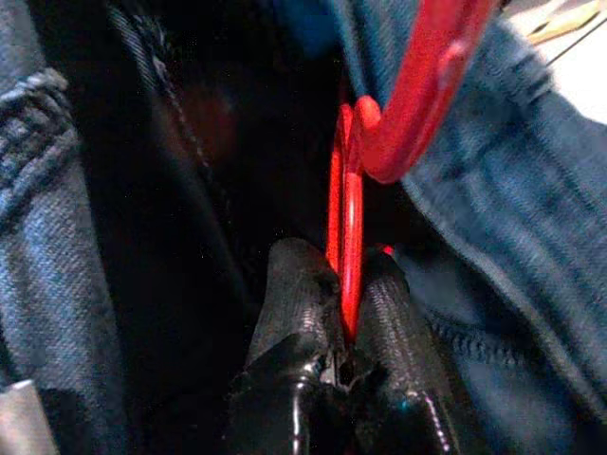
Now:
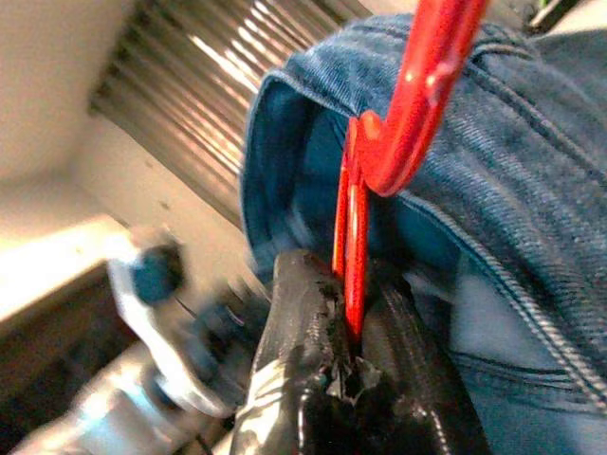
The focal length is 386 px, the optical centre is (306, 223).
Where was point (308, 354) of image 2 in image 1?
on the gripper
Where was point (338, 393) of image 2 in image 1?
on the gripper
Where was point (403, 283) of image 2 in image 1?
on the gripper
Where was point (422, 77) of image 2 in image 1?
on the gripper
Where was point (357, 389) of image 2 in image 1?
on the gripper
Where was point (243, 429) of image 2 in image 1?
on the gripper
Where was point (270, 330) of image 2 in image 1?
on the gripper
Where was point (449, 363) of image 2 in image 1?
on the gripper
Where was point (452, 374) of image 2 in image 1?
on the gripper
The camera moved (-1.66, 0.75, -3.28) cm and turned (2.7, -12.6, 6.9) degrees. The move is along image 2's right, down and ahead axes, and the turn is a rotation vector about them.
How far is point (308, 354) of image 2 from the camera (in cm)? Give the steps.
In image 1: it moves with the camera, so can't triangulate
Depth ≈ 5.7 cm
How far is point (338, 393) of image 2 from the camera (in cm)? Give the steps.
In image 1: it moves with the camera, so can't triangulate
Depth ≈ 5.6 cm
